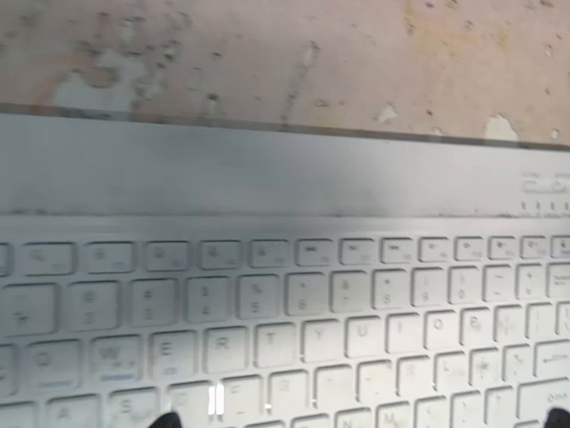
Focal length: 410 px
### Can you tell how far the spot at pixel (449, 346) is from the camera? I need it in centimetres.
16.8 centimetres

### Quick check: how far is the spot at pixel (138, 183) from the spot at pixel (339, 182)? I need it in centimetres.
6.8 centimetres

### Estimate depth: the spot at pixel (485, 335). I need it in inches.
6.7 inches

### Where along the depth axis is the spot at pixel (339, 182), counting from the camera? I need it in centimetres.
15.4 centimetres

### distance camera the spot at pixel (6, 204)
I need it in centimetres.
14.3 centimetres

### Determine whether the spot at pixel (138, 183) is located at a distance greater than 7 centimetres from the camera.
Yes

